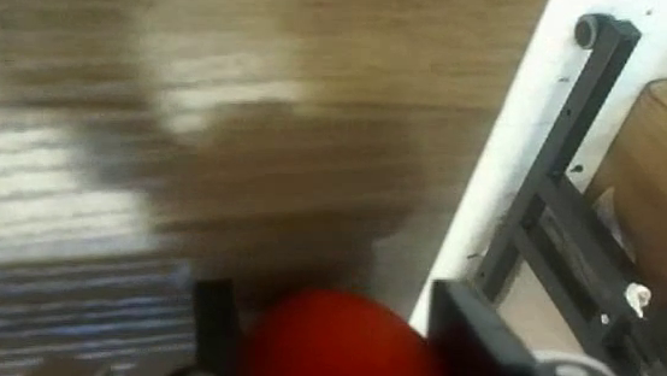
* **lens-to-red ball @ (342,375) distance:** 15.2 cm
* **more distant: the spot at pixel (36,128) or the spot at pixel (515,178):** the spot at pixel (515,178)
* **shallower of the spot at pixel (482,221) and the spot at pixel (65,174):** the spot at pixel (65,174)
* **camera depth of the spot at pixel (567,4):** 101.1 cm
